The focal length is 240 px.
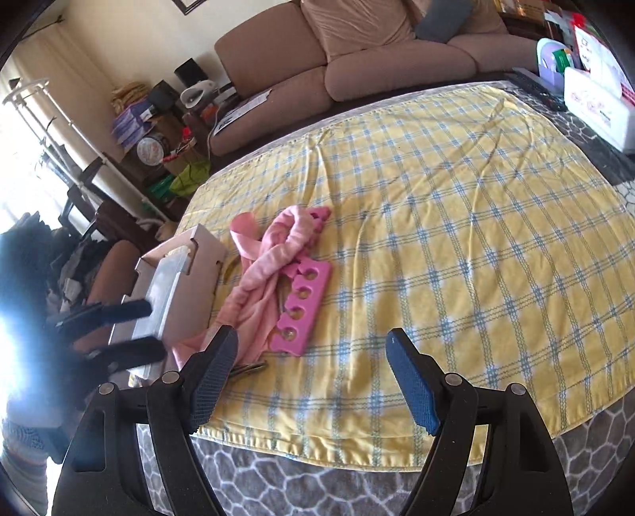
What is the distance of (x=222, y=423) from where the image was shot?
0.190 metres

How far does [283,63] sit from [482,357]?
5.125 ft

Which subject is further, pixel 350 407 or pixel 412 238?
pixel 412 238

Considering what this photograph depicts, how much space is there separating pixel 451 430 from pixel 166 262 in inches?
15.67

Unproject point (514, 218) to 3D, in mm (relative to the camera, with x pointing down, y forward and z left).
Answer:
(-43, 171, -194)

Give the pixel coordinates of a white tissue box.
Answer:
[595,107]

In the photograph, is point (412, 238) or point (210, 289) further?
point (210, 289)

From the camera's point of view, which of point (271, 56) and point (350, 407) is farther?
point (271, 56)

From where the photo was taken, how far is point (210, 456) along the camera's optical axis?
0.571ft

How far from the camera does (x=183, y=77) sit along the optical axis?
3.651 ft

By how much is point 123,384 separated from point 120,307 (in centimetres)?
19.7

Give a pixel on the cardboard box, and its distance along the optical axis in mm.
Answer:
(190, 286), 264 mm

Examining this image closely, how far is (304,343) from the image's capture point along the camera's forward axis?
201 millimetres

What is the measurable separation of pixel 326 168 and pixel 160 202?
1258mm

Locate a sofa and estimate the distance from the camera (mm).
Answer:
[356,59], 768 mm

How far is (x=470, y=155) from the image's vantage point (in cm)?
23.3

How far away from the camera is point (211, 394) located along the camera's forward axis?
7.6cm

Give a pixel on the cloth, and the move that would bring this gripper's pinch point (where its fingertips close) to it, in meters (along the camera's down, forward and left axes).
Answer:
(270, 254), offset (-0.046, 0.113, 0.043)

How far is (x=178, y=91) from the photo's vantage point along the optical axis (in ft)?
4.135

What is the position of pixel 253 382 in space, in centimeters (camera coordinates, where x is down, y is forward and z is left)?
(11.1, 20.4, 5.5)

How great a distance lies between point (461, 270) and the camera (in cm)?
17.7
